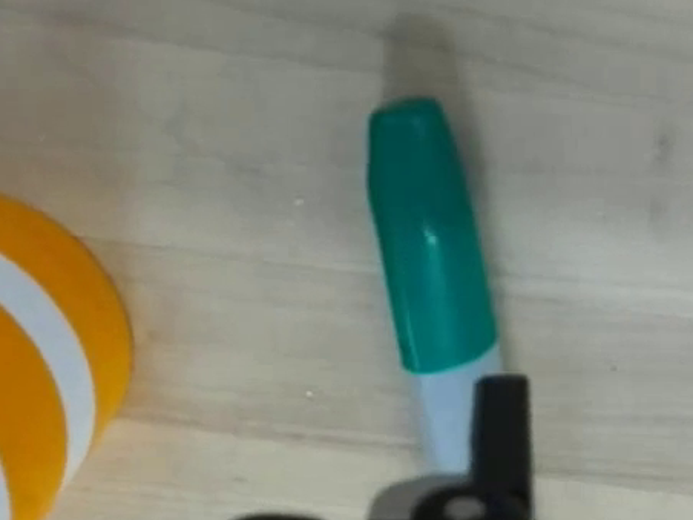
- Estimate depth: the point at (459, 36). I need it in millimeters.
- Somewhere near 219 mm.
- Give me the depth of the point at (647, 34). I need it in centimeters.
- 21.1 cm or so.
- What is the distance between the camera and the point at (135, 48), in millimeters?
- Estimated at 232 mm.
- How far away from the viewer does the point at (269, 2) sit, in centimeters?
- Maybe 22.4 cm.
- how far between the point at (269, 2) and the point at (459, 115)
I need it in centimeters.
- Straight line: 4.2 cm.
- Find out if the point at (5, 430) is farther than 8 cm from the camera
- yes
